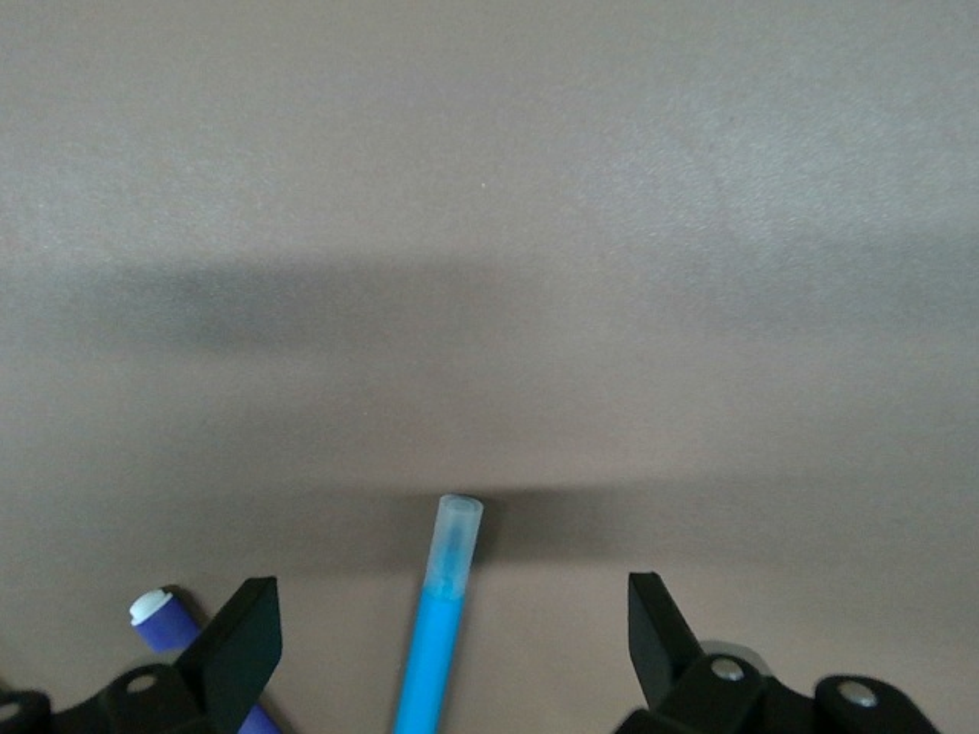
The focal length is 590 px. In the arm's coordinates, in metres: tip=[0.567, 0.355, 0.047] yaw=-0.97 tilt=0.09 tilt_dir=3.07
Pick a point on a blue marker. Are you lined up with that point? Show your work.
Blue marker: pixel (456, 520)
Where the gripper would land: (468, 516)
Gap right in the image: about -0.003 m
Gap up in the image: about -0.001 m
Image right, in the arm's axes = (cos(yaw), sin(yaw)) = (cos(-0.97), sin(-0.97)) = (0.565, -0.825)
Image up, in the arm's axes = (-sin(yaw), cos(yaw)) = (0.825, 0.565)
Move = gap right * image right + gap up * image up = -0.003 * (0.565, -0.825) + (-0.001) * (0.825, 0.565) = (-0.003, 0.002) m
Goal = tip + move = (0.567, 0.355) + (-0.003, 0.002) = (0.564, 0.357) m
Distance to move = sqrt((-0.003)^2 + 0.002^2) = 0.004 m
Lined up (within 0.02 m)? 0.004 < 0.02, so yes
